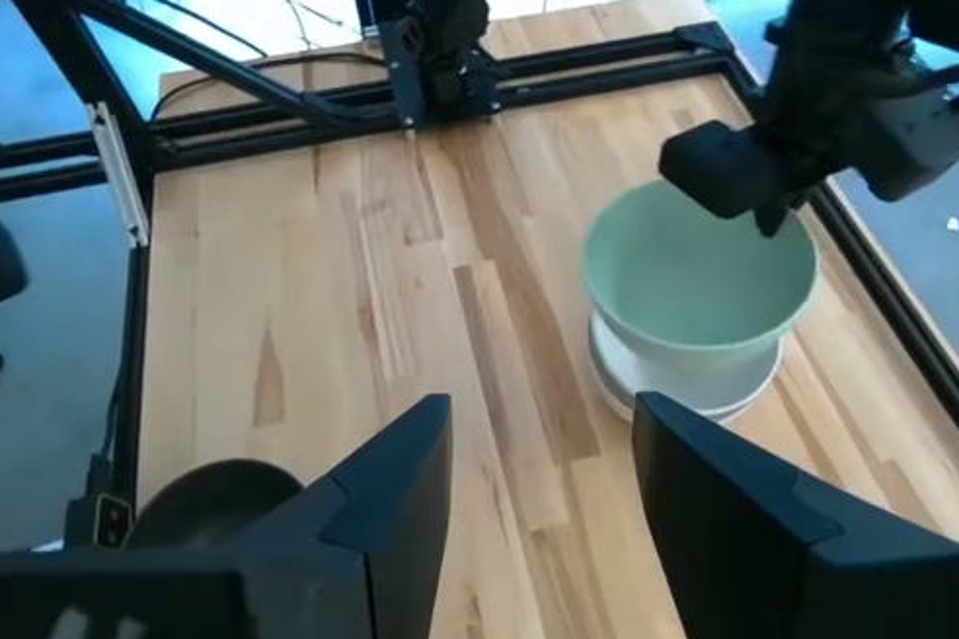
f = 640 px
How far left or right of the fingertips is the top bowl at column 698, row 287? (in cm) Format: JSON Count right as positive.
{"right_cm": 14.9}
How far must I push the gripper forward so the fingertips line up with the top bowl? (in cm) Format: JSON
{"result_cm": 36.8}
